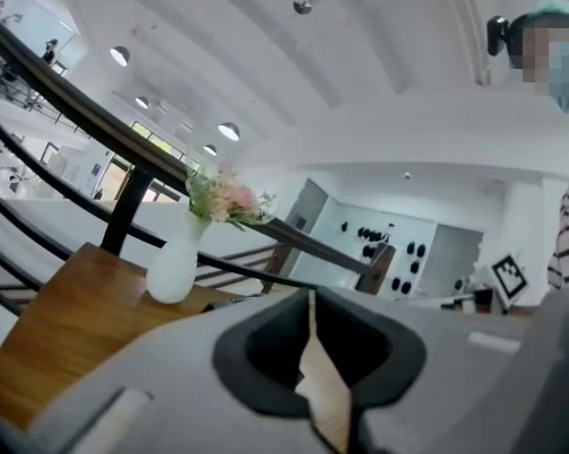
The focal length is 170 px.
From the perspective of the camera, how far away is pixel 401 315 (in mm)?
65

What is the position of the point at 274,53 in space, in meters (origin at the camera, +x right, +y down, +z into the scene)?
(-0.340, -3.833, 2.694)

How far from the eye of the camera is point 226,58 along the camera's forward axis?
3.077 metres

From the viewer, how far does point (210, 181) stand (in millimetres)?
369

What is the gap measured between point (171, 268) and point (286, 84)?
4.678 m

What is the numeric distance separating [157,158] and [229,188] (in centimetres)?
30.1

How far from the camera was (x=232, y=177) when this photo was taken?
378 millimetres

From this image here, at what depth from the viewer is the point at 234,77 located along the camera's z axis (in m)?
3.587

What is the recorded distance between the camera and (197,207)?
370 mm

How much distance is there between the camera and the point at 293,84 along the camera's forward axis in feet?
10.758

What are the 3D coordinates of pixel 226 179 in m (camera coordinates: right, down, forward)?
(-0.133, -0.107, 0.373)

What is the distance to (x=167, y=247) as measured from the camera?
1.236 ft

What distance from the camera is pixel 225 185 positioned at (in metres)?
0.373

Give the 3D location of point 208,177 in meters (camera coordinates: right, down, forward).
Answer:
(-0.176, -0.109, 0.369)
